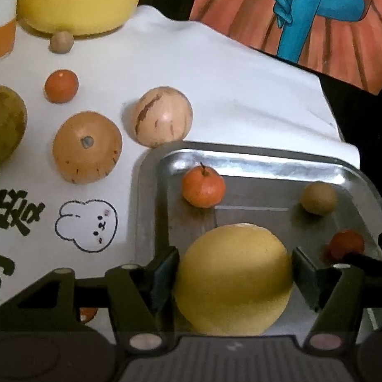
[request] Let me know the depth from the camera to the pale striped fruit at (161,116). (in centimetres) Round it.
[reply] The camera is 22 cm from the pale striped fruit at (161,116).
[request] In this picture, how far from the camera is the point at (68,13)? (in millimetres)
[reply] I'd estimate 296 mm.
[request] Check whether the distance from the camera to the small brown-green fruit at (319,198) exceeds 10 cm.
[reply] Yes.
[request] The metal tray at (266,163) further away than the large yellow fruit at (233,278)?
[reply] Yes.
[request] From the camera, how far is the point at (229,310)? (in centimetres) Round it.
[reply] Its depth is about 12 cm.
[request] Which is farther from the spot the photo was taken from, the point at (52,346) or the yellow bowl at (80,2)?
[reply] The yellow bowl at (80,2) is the farther one.
